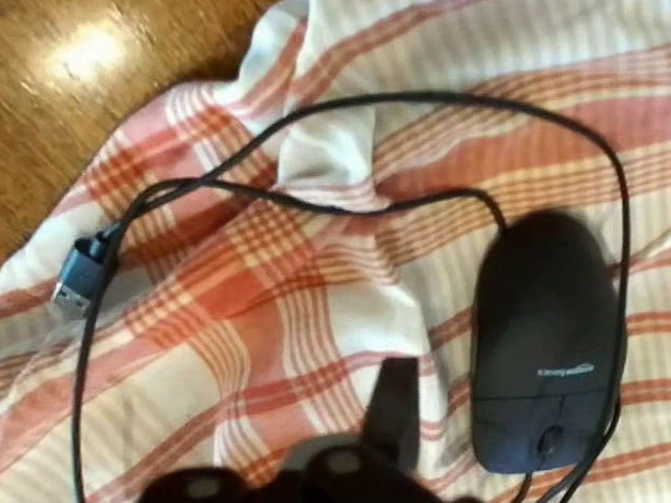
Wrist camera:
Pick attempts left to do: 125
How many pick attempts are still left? There are 125 pick attempts left.
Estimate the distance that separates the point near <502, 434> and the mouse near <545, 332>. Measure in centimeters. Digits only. 4.6
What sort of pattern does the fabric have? Plaid with stripes
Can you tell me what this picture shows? A black wired computer mouse and its USB cable lie on a wrinkled red, orange and white plaid cloth over a wooden surface, with part of a dark gripper at the bottom edge.
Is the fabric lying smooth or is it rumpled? Rumpled
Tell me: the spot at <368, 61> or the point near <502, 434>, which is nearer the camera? spot at <368, 61>
